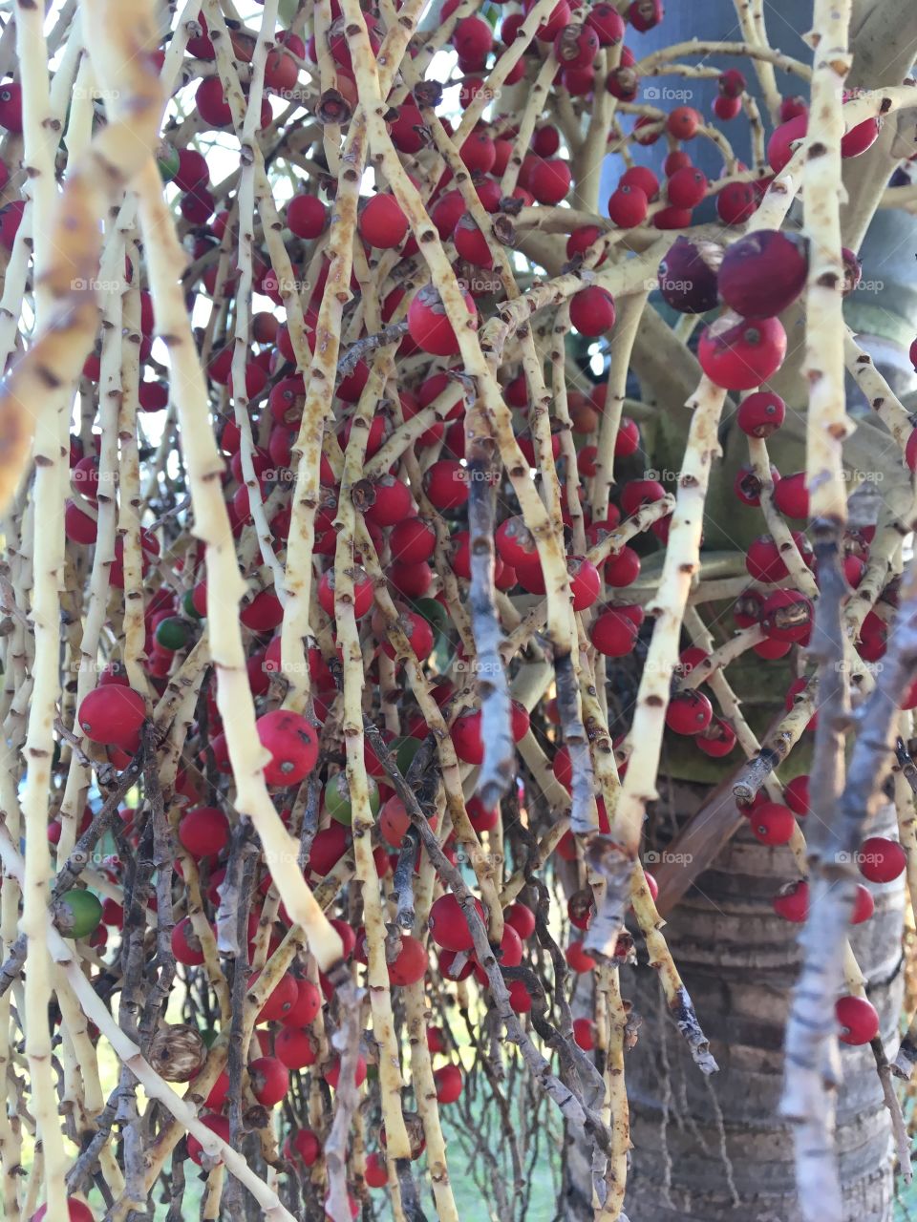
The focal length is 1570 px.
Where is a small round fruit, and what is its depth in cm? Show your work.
Position in the image: (763, 273)
Endpoints: (726, 305), (802, 239)
Apparent span = sqrt((802 - 726)**2 + (305 - 239)**2) = 101 px
True span ~ 1.5 cm
Depth = focal length * true span / apparent span = 1570 * 1.5 / 101 = 23.3 cm
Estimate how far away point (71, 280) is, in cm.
19.1
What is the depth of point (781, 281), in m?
0.23
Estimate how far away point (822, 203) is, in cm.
21.5
